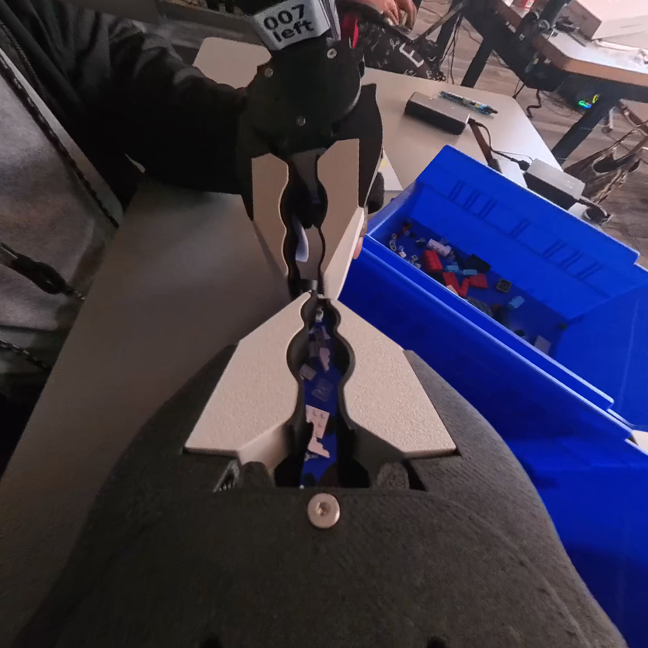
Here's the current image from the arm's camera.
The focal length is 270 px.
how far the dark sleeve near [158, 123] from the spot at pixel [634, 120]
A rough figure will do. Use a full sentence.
Measured point to point, the dark sleeve near [158, 123] and the spot at pixel [634, 120] are 5011 millimeters apart.

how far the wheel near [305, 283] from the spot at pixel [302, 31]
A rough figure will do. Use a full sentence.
Measured point to point, the wheel near [305, 283] and the spot at pixel [302, 31] are 145 millimeters apart.

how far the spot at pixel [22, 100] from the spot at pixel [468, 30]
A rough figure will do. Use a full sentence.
Measured point to point, the spot at pixel [22, 100] and the spot at pixel [468, 30] are 5341 millimeters apart.

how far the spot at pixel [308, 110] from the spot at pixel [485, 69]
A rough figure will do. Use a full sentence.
Measured point to point, the spot at pixel [308, 110] and the spot at pixel [485, 69] are 4503 millimeters apart.

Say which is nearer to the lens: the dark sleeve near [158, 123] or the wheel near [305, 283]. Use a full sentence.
In the comparison between the dark sleeve near [158, 123] and the wheel near [305, 283], the closer to the camera is the wheel.

